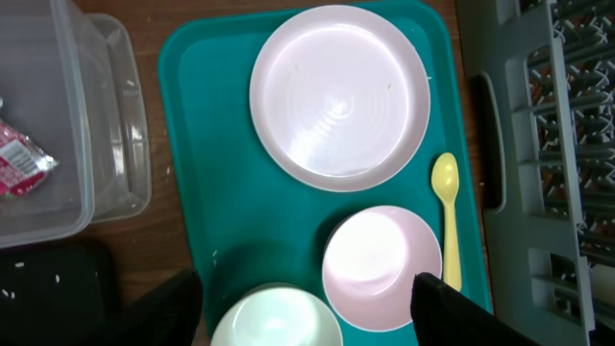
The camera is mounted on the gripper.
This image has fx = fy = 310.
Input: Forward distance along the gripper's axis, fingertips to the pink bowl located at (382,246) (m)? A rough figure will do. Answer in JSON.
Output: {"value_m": 0.19}
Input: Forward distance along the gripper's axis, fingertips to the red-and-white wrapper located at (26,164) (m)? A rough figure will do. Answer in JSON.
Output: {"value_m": 0.18}
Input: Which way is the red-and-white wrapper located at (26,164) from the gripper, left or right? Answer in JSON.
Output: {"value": "left"}
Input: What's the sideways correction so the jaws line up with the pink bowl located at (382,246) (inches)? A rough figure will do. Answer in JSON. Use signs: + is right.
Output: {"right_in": 3}
